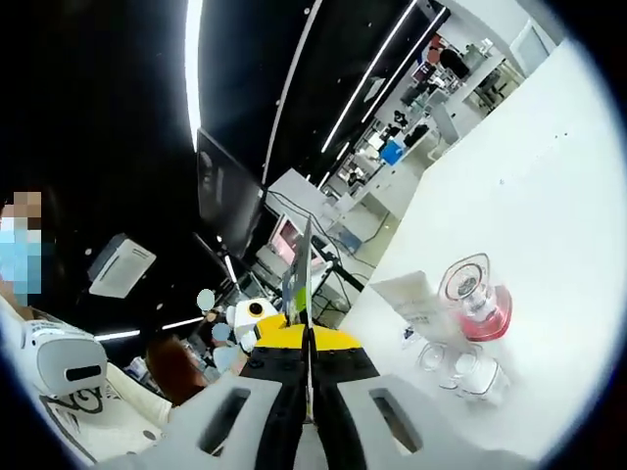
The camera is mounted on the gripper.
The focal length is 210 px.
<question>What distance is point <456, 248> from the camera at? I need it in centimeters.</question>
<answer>35.8 cm</answer>
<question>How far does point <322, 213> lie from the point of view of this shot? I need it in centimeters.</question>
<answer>404.7 cm</answer>
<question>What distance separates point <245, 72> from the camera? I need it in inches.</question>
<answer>66.7 in</answer>
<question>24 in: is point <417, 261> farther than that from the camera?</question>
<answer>No</answer>
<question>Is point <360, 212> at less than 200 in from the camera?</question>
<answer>Yes</answer>
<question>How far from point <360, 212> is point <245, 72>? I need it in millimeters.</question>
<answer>2891 mm</answer>
